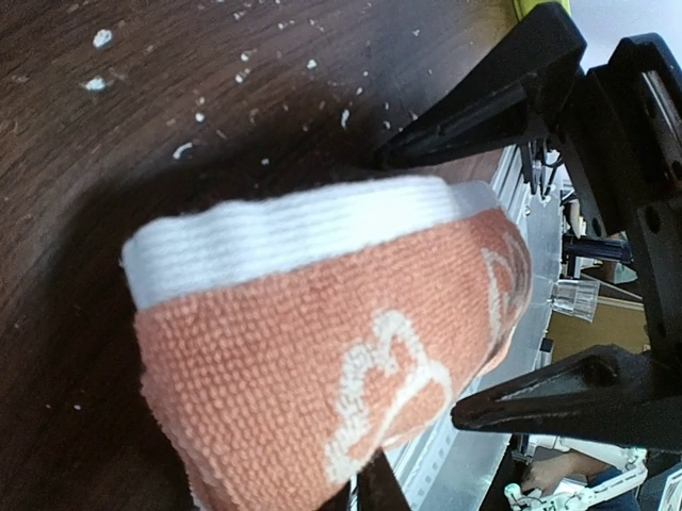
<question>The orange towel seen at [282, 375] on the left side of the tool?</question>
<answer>yes</answer>
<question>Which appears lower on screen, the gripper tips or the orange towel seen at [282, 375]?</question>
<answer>the gripper tips</answer>
